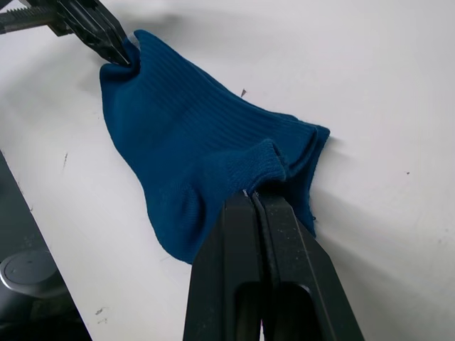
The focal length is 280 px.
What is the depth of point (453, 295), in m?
0.103
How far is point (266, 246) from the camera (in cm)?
6.4
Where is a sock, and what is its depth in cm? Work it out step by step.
Pixel: (197, 145)
Opposite edges: (159, 241), (237, 97)
Span in the image = √((237 - 159)² + (241 - 97)²) = 164 px
True span ≈ 9.3 cm
Distance from the camera = focal length · true span / span in the image = 280 · 9.3 / 164 = 15.9 cm
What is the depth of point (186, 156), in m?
0.163
